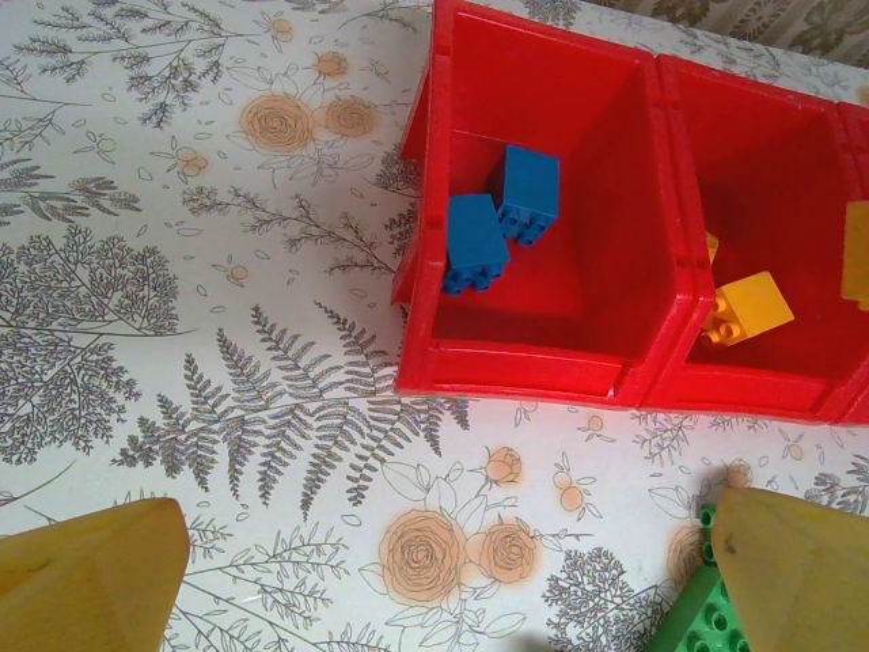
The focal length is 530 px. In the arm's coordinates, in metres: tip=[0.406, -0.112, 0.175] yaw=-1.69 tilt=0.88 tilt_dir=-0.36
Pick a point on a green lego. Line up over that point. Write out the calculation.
Green lego: pixel (695, 618)
Where the gripper would land: (350, 538)
Offset right in the picture: about 0.159 m
Offset up in the picture: about -0.037 m
Picture right, in the arm's axes = (cos(yaw), sin(yaw)) = (cos(-1.69), sin(-1.69)) = (-0.119, -0.993)
Picture up, in the arm's axes = (-sin(yaw), cos(yaw)) = (0.993, -0.119)
Move = offset right * picture right + offset up * picture up = 0.159 * (-0.119, -0.993) + (-0.037) * (0.993, -0.119) = (-0.056, -0.153) m
New position = tip + move = (0.406, -0.112) + (-0.056, -0.153) = (0.350, -0.265) m
Distance to move = sqrt((-0.056)^2 + (-0.153)^2) = 0.163 m
Already lined up (within 0.02 m)? 0.163 >= 0.02, so no
